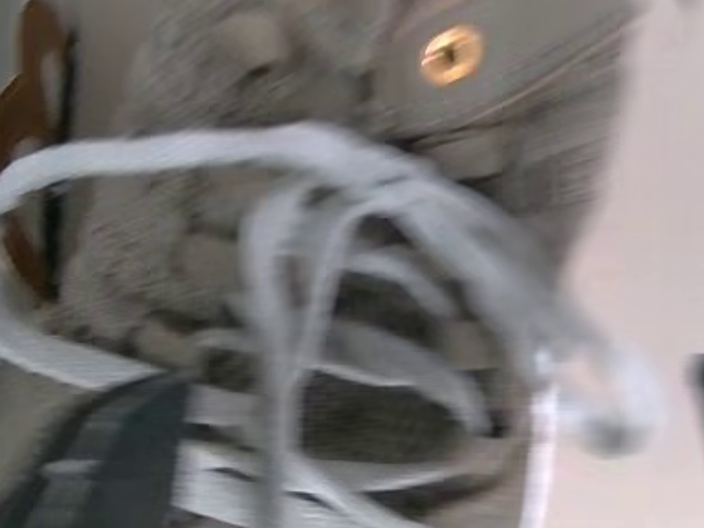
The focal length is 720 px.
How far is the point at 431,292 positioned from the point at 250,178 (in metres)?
0.031

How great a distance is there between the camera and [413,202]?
0.326ft

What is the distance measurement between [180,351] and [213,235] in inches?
0.76

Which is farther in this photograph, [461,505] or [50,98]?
[50,98]

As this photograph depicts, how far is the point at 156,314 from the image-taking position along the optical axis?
0.116 m

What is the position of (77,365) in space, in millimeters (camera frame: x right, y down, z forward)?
(-44, 17, 117)

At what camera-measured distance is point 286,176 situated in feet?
0.336

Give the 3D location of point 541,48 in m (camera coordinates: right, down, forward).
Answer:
(0.028, -0.032, 0.107)

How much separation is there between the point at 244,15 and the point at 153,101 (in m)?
0.024

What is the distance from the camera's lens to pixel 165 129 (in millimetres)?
121

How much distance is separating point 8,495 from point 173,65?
0.076m

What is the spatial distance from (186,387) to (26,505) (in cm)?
2.9

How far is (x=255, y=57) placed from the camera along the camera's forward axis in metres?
0.112

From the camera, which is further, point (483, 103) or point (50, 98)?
point (50, 98)

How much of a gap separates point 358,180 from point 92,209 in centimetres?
4.9

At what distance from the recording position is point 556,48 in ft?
0.351

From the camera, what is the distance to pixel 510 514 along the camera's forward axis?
113 millimetres

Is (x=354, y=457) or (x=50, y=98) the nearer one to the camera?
(x=354, y=457)

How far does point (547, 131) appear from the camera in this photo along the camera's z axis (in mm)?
110

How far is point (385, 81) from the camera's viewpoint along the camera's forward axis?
110 mm

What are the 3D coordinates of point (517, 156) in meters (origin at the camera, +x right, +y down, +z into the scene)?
(0.025, -0.016, 0.110)
